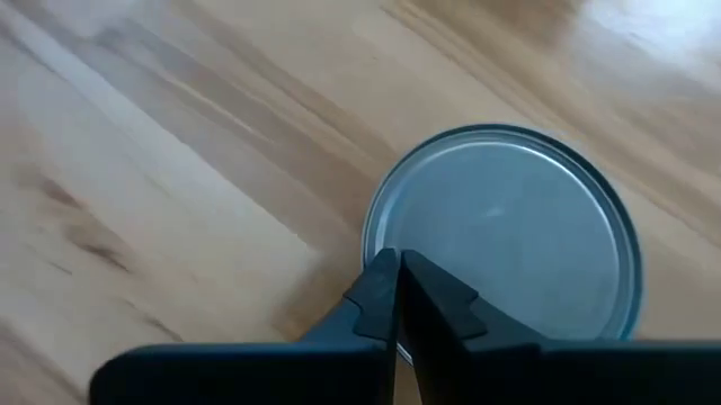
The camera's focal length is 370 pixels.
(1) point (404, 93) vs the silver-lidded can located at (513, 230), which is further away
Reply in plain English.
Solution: Between point (404, 93) and the silver-lidded can located at (513, 230), the object deeper in the scene is point (404, 93).
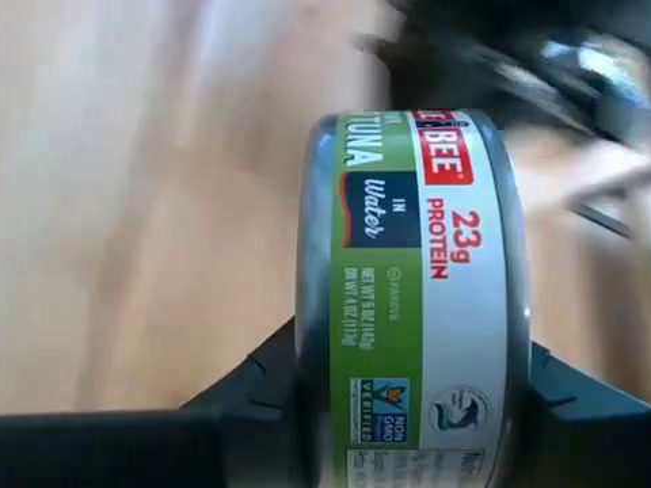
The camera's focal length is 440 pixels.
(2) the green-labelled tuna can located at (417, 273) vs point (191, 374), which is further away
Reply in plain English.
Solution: Between the green-labelled tuna can located at (417, 273) and point (191, 374), the object deeper in the scene is point (191, 374).
